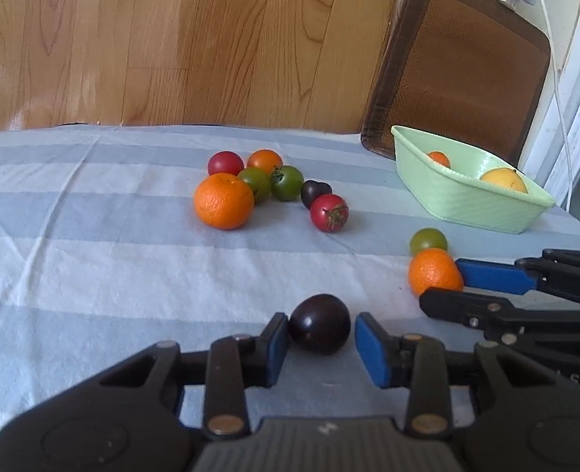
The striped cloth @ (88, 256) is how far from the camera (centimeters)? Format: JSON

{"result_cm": 18.3}

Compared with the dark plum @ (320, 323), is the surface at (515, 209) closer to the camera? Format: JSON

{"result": false}

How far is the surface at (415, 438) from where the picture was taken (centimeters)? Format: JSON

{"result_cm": 5.4}

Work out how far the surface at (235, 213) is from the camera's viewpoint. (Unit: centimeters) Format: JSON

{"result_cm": 22.0}

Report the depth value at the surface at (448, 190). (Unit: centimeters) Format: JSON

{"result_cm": 28.4}

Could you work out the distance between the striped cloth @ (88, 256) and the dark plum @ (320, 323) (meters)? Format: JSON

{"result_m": 0.143}

